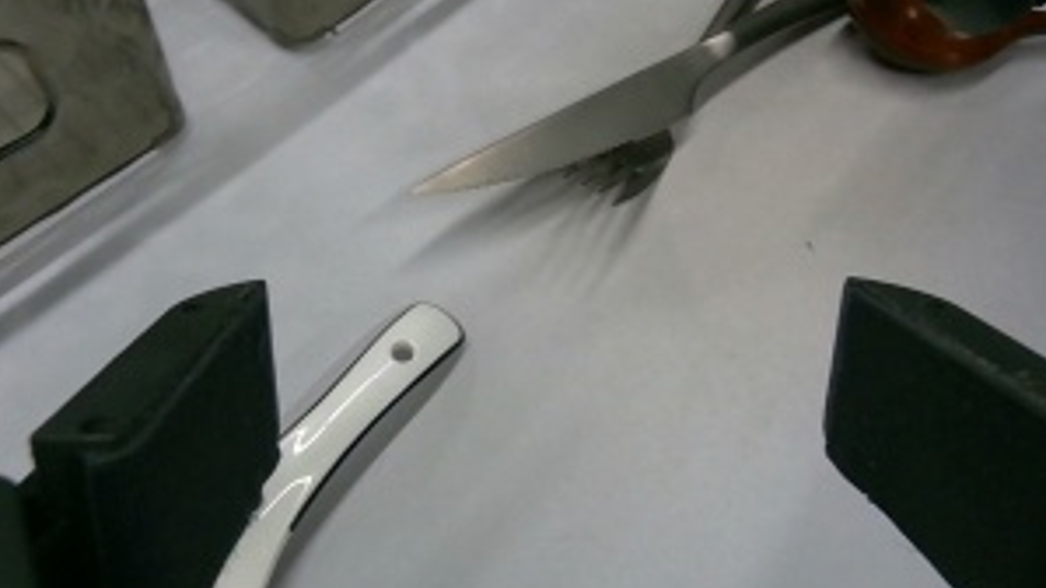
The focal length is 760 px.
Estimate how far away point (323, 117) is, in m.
0.241
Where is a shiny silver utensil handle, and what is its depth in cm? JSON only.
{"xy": [418, 341], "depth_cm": 20.0}
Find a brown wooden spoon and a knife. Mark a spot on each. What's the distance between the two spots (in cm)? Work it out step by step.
Brown wooden spoon: at (911, 40), depth: about 26.4 cm
Knife: at (645, 103), depth: about 23.9 cm
Offset in the image plane: about 10.2 cm
Depth offset = 26.4 - 23.9 = 2.5 cm
Distance = sqrt(offset in the image plane^2 + depth offset^2) = sqrt(10.2^2 + 2.5^2) = 10.5 cm
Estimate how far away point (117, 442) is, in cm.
6.4
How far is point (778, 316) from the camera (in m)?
0.225
